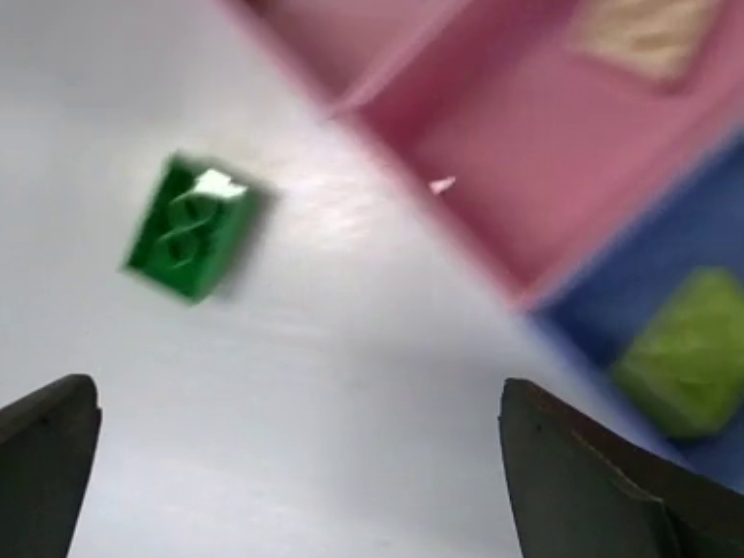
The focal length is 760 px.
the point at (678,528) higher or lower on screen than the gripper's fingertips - lower
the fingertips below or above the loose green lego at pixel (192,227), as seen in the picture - below
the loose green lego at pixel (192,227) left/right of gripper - left
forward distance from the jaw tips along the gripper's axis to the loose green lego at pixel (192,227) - 0.114 m
